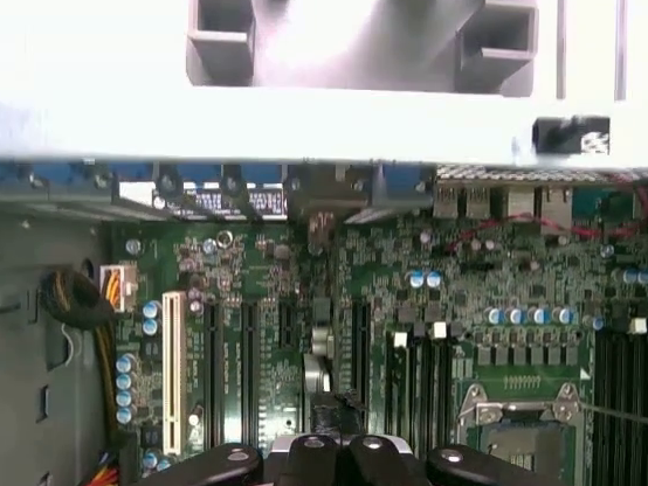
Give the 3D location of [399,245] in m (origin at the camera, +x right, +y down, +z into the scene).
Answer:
(0.042, 0.002, 0.261)

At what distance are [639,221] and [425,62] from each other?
6.19 inches

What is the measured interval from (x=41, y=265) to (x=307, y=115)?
145 mm

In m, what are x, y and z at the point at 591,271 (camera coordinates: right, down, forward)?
(0.156, 0.017, 0.269)

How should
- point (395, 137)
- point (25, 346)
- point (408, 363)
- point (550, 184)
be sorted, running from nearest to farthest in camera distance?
point (395, 137) → point (25, 346) → point (550, 184) → point (408, 363)

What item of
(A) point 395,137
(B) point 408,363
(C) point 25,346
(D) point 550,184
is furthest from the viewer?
(B) point 408,363

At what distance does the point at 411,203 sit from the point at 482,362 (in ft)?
0.476

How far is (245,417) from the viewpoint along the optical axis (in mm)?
251

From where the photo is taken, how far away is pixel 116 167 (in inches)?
5.21

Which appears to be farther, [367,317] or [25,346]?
[367,317]

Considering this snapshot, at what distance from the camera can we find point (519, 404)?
0.259m

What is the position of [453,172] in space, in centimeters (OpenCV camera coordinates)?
(5.9, -3.2, 21.5)

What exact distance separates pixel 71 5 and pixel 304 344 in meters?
0.235

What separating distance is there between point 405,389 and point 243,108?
19.9 centimetres

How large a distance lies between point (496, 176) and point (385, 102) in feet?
0.433

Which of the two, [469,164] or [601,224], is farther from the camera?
[601,224]

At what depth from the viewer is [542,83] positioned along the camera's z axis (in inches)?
11.48

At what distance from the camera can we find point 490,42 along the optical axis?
0.258 metres

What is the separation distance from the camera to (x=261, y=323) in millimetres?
254

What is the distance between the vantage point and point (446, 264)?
0.262 meters

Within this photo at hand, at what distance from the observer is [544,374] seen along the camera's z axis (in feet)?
0.869

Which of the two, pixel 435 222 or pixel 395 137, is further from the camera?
pixel 435 222

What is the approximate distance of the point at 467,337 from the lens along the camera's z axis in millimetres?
262
